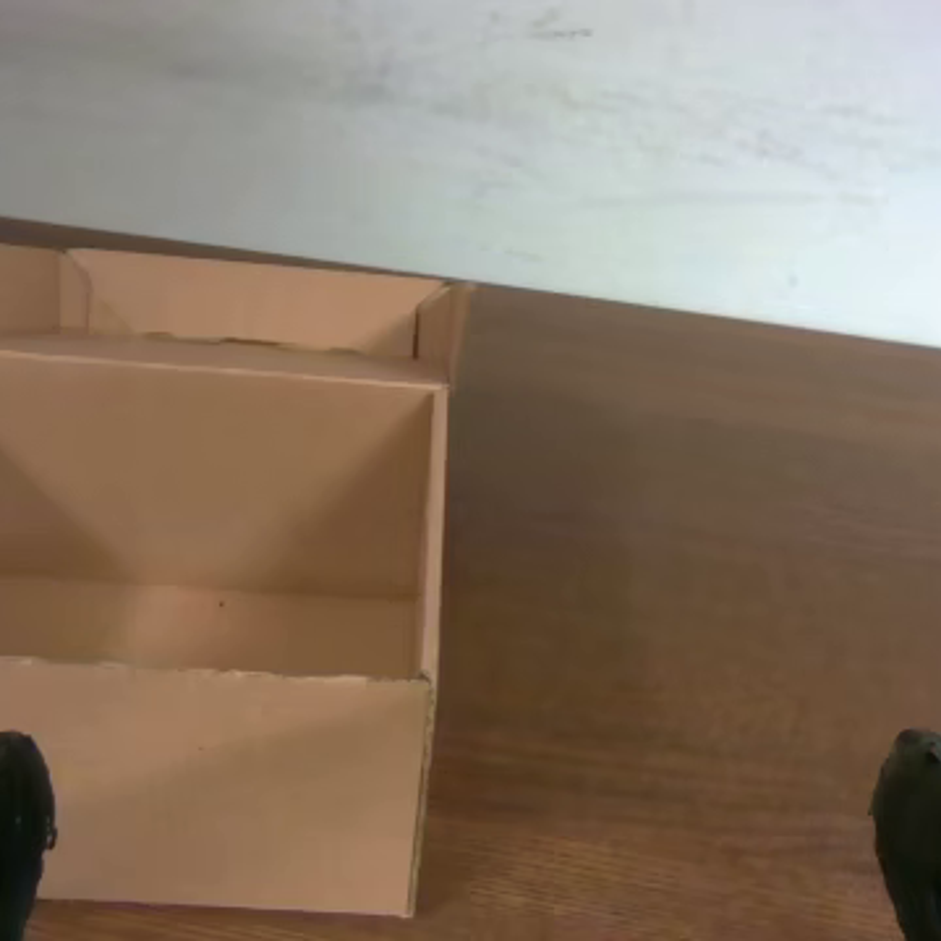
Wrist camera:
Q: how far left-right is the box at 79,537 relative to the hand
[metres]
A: left 0.15
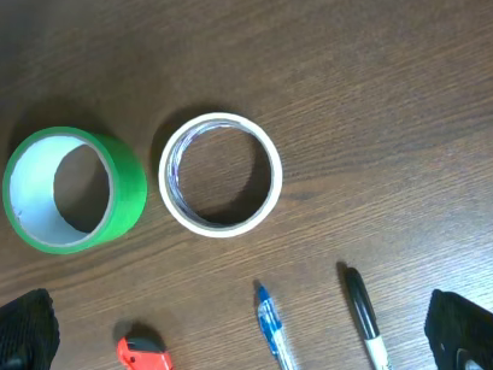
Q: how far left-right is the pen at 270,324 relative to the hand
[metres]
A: right 0.02
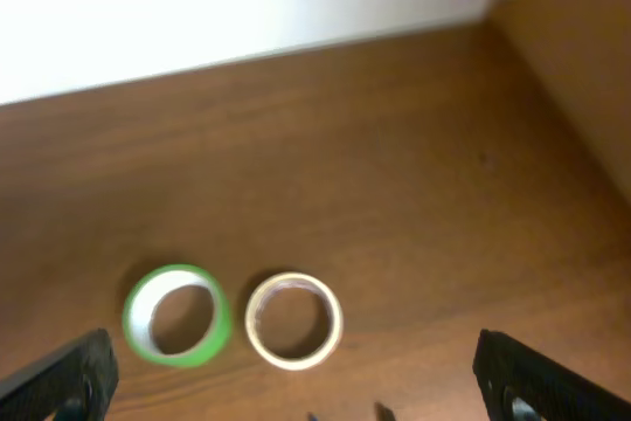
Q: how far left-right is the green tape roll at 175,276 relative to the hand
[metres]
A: left 0.12
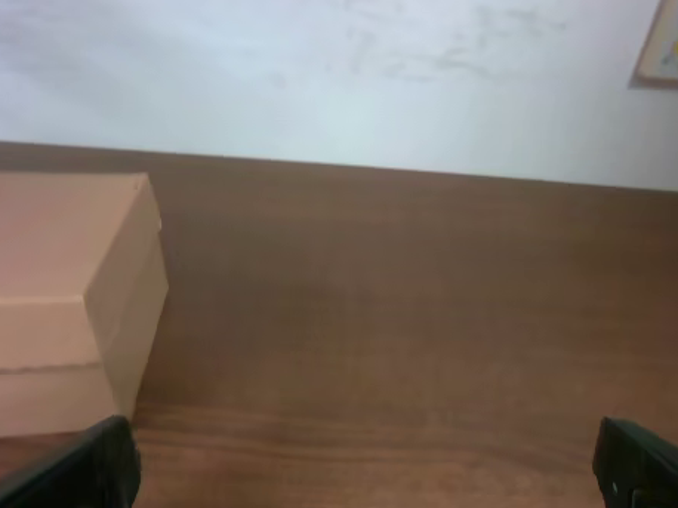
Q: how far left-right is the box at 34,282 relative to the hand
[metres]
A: left 0.16
